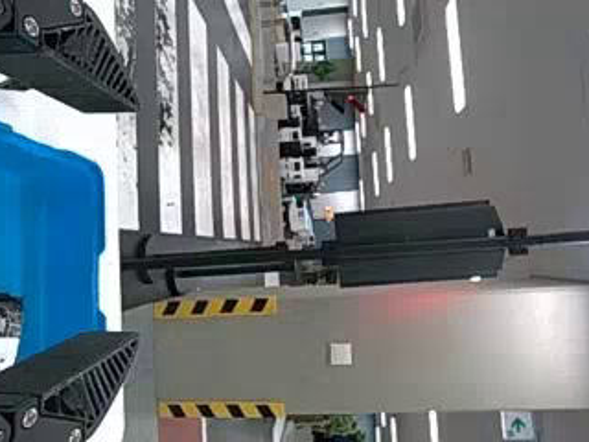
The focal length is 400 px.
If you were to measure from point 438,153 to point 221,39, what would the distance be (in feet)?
10.543

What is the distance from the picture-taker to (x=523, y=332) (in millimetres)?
2338

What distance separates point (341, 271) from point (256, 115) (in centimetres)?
575.0

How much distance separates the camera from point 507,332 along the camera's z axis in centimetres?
234.5

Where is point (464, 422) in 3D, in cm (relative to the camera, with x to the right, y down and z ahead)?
(189.1, 224.8, 448.1)

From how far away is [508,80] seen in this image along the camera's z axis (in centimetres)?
339.3

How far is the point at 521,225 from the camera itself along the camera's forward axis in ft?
10.762

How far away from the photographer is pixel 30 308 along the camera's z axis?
489 millimetres

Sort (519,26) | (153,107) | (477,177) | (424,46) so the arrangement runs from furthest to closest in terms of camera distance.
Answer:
(424,46) > (477,177) > (519,26) > (153,107)

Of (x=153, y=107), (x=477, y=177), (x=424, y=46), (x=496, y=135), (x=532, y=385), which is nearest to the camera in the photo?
(x=532, y=385)

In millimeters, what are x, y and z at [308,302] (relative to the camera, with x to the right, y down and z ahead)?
(81, 501, 2455)

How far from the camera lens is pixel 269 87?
24.531 feet

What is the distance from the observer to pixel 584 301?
2323mm

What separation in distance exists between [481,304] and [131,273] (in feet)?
6.781

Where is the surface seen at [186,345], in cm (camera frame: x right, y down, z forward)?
(-67.7, 77.9, 248.7)

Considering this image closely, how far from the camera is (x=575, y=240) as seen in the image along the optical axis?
1635 millimetres

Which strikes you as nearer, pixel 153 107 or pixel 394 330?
pixel 394 330

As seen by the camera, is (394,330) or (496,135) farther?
(496,135)

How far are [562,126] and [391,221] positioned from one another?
171.7 centimetres

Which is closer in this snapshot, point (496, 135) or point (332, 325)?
point (332, 325)

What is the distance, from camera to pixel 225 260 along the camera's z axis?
1.746 metres

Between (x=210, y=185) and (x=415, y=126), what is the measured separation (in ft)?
13.838

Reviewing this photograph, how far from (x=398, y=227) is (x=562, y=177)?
164.6cm
